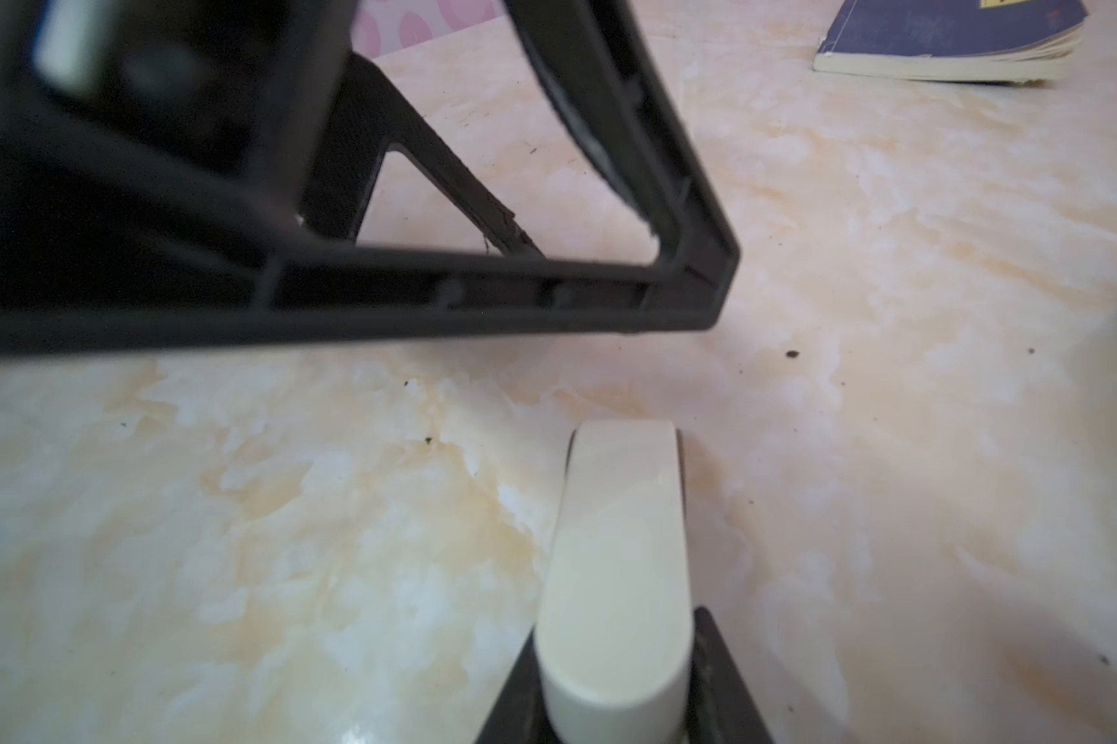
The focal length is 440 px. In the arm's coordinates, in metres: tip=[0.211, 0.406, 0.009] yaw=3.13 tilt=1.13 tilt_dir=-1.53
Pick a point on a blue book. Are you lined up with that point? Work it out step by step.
Blue book: at (900, 39)
Where the gripper would land if lowered straight down: (612, 637)
Error right in the picture ≈ 0.179 m
Error up in the picture ≈ 0.306 m
Picture right, in the arm's axes = (cos(yaw), sin(yaw)) = (cos(3.13), sin(3.13)) = (-1.000, 0.012)
Picture up, in the arm's axes = (-sin(yaw), cos(yaw)) = (-0.012, -1.000)
Move = error right · picture right + error up · picture up = 0.179 · (-1.000, 0.012) + 0.306 · (-0.012, -1.000) = (-0.183, -0.304) m
Goal = tip + move = (0.211, 0.406) + (-0.183, -0.304) = (0.028, 0.102) m
Length of the move = √((-0.183)² + (-0.304)²) = 0.355 m
Lined up (within 0.02 m)? 0.355 ≥ 0.02, so no
